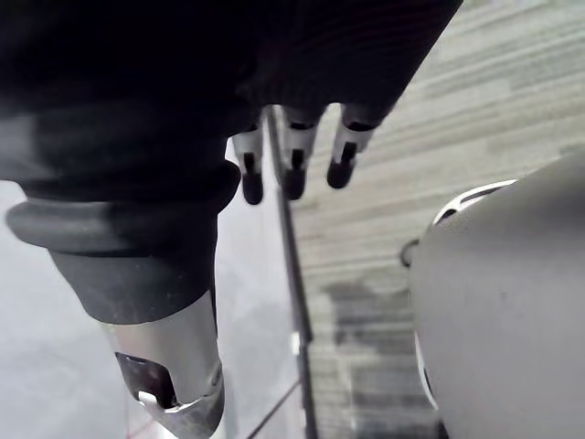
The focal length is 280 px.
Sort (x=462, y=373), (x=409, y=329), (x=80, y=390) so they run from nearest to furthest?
1. (x=462, y=373)
2. (x=80, y=390)
3. (x=409, y=329)

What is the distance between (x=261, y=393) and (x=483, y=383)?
0.378 metres

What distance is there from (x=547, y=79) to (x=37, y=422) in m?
0.792

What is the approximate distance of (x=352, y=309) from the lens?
57.2cm

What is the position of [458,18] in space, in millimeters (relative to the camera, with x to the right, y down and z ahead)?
(339, -415, 536)

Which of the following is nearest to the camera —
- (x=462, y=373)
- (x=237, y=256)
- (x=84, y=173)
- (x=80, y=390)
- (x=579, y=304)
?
(x=84, y=173)

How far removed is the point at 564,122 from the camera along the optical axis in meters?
0.459

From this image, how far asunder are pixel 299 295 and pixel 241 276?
21.7 centimetres

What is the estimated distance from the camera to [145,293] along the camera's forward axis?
2.41 inches

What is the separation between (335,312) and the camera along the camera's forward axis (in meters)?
0.585

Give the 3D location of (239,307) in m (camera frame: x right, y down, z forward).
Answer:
(-0.070, 0.116, 0.410)

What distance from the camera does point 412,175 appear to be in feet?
1.796

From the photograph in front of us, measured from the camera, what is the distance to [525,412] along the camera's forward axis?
4.28 inches

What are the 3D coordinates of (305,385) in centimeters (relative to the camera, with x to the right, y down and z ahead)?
(4.2, 32.6, 57.9)

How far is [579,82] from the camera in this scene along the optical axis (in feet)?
1.487

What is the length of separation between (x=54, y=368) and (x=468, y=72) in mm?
727

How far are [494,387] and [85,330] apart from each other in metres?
0.267

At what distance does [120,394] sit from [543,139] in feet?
2.281

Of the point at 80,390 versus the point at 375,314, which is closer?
the point at 80,390

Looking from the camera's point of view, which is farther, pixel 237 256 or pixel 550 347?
pixel 237 256

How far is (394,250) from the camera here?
0.549m

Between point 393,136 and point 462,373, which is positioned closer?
point 462,373

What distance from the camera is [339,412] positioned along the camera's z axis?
56.8cm
